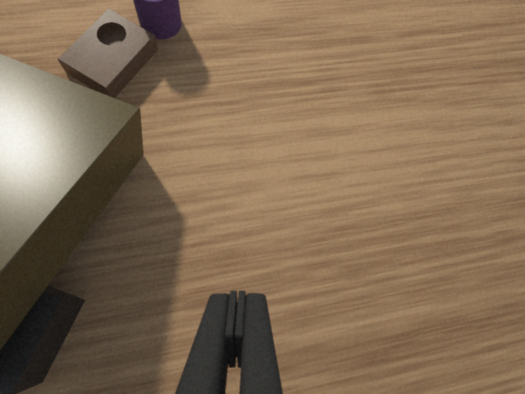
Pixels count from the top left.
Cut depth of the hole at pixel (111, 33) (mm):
8
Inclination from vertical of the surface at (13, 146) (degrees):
71
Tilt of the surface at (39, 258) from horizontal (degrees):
90
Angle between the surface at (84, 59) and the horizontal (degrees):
0
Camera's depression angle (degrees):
71
